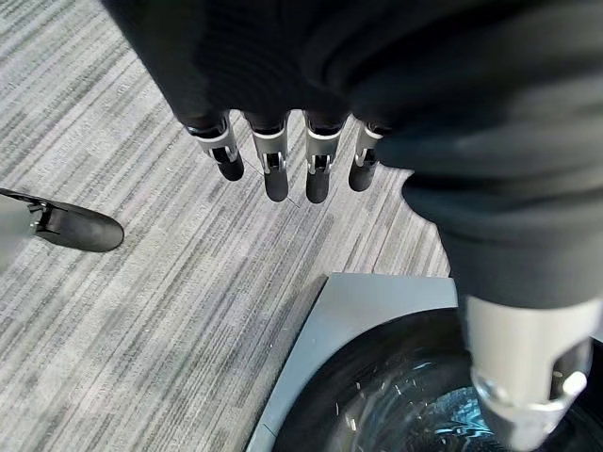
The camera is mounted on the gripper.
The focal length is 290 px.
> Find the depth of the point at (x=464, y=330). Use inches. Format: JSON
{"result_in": 3.3}
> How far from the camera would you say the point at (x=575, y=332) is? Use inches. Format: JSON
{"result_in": 2.5}
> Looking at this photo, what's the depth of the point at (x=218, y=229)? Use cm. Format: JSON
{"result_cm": 57.4}
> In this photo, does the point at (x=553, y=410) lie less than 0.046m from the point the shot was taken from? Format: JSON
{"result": false}
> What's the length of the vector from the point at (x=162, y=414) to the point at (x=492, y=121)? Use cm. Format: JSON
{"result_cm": 63.6}
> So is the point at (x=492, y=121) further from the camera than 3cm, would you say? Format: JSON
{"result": true}
